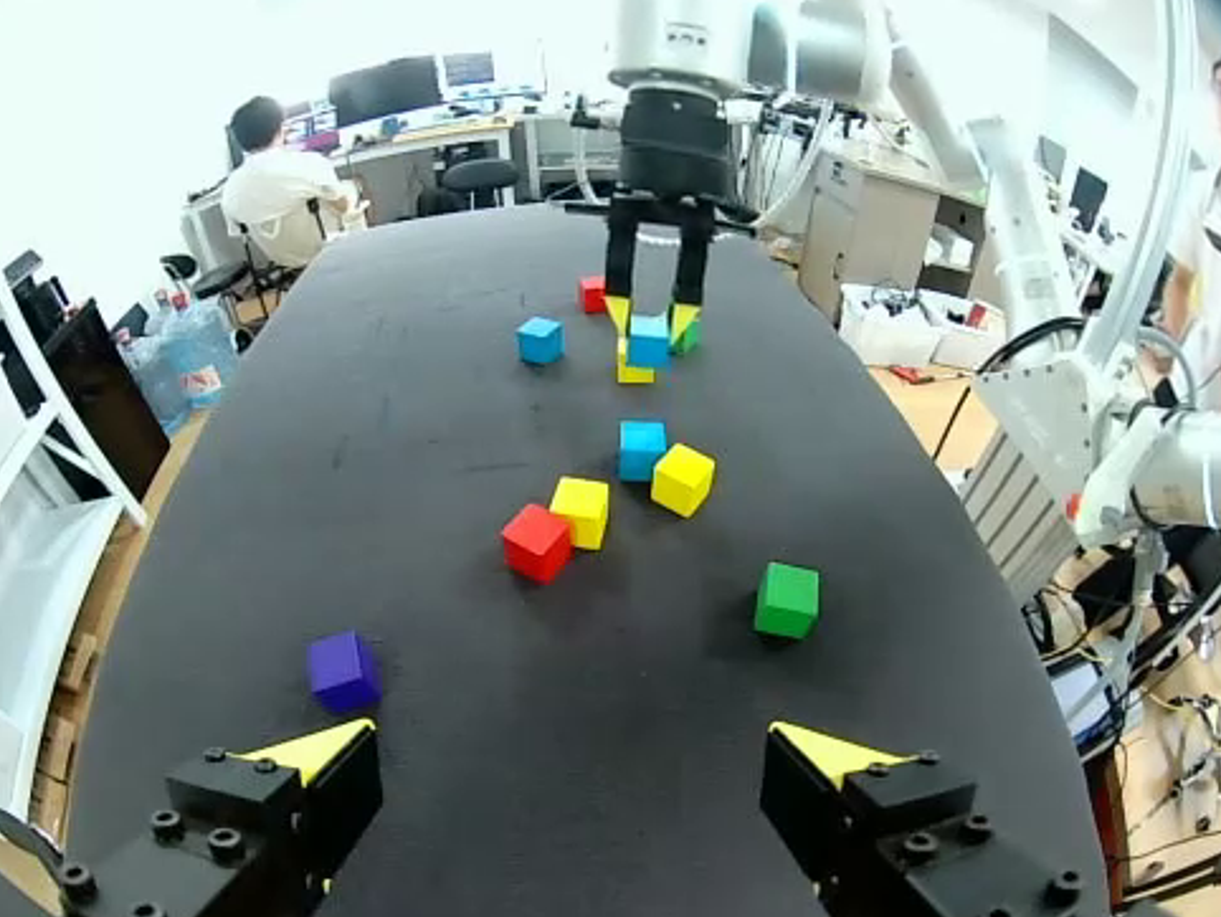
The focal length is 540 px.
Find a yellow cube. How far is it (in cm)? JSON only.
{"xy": [682, 480], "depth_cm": 32.9}
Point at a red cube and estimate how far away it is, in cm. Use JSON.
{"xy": [535, 538], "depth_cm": 30.5}
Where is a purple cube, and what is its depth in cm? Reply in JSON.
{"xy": [345, 682], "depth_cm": 25.1}
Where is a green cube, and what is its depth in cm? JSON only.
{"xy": [789, 588], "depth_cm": 27.6}
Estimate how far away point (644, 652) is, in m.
0.289
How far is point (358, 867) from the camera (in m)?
0.214
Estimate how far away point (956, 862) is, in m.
0.049
